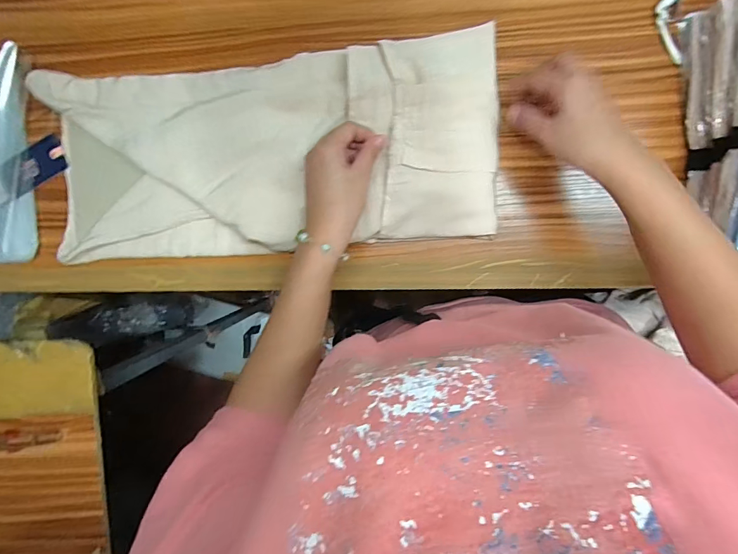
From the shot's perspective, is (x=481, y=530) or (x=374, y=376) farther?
(x=374, y=376)

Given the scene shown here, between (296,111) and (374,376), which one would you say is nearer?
(374,376)

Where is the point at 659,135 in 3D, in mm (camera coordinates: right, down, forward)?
(309, -150, 440)

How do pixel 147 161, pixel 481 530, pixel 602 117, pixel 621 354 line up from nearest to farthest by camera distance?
1. pixel 481 530
2. pixel 621 354
3. pixel 602 117
4. pixel 147 161

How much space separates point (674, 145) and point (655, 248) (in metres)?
0.184

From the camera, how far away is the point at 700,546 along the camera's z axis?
144mm

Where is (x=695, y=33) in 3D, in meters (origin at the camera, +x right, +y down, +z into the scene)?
(0.318, -0.237, 0.403)

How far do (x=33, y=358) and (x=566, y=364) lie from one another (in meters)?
0.599

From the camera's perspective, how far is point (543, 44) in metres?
0.456

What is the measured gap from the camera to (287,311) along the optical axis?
35.9cm

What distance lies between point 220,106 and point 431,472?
0.424 metres

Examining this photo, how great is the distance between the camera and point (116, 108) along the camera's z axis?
0.469 metres

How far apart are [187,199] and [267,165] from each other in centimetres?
9.9

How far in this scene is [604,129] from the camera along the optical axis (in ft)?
1.084

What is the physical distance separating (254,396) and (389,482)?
0.611 feet

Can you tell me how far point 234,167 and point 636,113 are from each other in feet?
1.443

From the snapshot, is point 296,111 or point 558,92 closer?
point 558,92

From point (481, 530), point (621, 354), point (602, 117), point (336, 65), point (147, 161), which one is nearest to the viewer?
point (481, 530)

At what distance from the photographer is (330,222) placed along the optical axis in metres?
0.372

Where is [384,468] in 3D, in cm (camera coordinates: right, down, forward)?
(0.7, 8.8, 19.1)

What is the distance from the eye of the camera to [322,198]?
0.379 m

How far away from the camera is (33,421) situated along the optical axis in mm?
519

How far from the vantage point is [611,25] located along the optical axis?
1.435 ft
